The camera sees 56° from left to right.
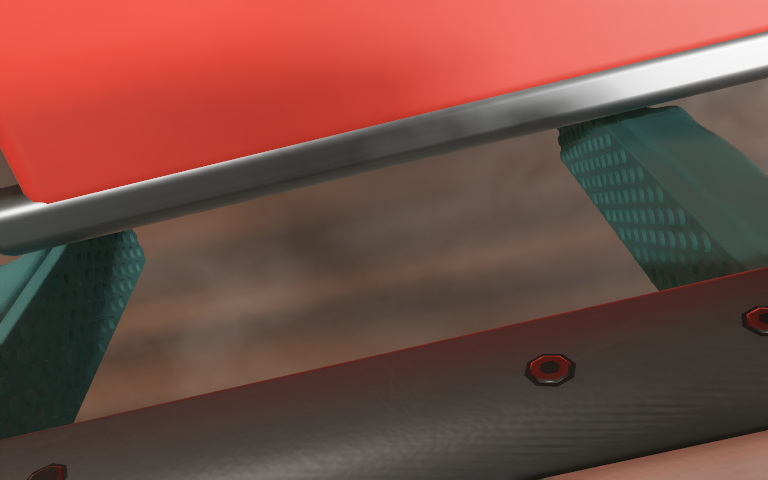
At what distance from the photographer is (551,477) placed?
2.33 inches

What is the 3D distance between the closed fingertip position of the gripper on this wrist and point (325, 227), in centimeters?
8.2

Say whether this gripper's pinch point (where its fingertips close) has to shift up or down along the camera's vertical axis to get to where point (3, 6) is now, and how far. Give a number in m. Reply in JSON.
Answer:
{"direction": "up", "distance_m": 0.019}

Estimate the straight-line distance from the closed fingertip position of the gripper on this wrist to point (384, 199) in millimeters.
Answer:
78

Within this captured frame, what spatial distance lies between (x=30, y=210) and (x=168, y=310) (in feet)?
0.50

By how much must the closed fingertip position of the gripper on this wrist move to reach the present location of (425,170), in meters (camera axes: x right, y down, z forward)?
(0.026, -0.007, 0.073)

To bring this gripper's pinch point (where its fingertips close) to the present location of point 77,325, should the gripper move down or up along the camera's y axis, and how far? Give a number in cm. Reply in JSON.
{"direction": "down", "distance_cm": 3.5}

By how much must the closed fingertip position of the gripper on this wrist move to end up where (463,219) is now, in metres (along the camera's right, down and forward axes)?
(0.040, 0.010, 0.082)

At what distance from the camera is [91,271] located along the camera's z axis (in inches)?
6.22

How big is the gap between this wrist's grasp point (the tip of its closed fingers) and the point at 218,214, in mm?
90

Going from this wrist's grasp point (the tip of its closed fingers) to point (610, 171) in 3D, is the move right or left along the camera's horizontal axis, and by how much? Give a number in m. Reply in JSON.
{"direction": "right", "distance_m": 0.056}

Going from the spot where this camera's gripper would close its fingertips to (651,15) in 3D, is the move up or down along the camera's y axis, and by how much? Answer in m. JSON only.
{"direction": "up", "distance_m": 0.020}

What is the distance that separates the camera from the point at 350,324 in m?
0.28

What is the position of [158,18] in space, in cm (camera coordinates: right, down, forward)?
(-3.6, -3.5, 11.6)

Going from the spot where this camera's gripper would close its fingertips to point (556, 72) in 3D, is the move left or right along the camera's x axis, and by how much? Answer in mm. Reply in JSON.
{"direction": "right", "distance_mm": 40}

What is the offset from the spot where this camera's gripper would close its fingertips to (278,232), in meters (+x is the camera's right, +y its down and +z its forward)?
(-0.027, 0.015, 0.081)

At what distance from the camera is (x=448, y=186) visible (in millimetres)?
261

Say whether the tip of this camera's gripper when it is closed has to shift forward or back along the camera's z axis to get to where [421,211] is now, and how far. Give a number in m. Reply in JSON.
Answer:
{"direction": "forward", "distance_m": 0.080}
